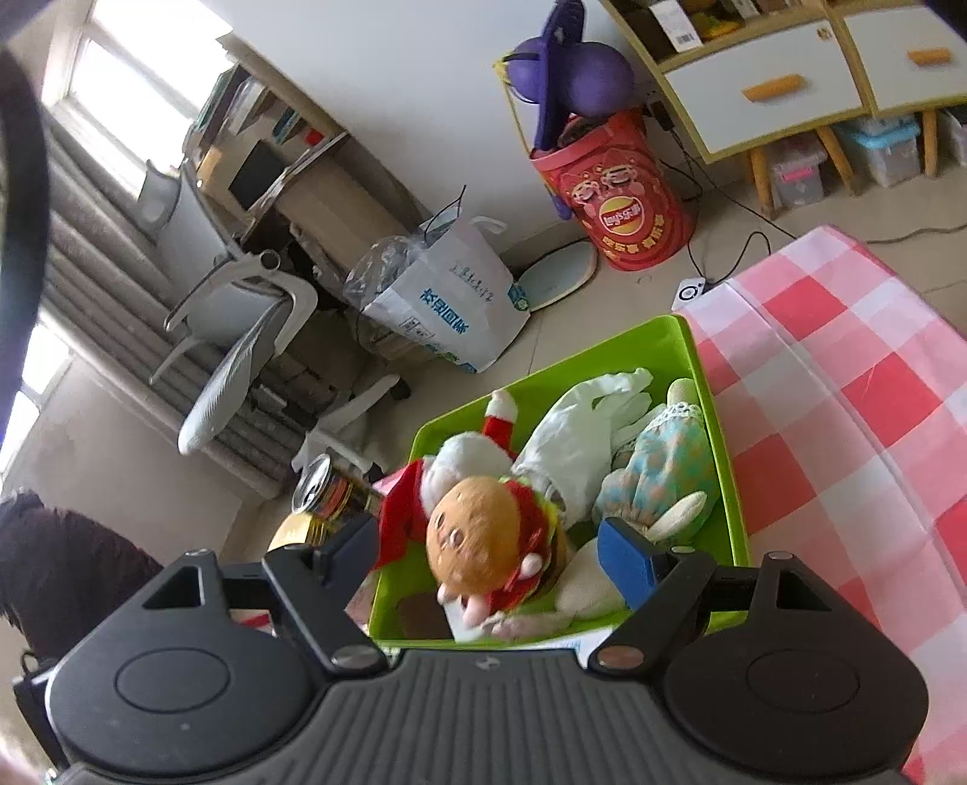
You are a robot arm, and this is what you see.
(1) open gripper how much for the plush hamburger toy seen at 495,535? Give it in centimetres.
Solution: 7.3cm
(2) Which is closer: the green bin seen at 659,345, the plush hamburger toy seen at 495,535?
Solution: the plush hamburger toy
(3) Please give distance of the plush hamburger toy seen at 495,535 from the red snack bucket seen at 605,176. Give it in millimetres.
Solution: 835mm
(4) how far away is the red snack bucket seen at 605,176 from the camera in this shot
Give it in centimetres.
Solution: 79.6cm
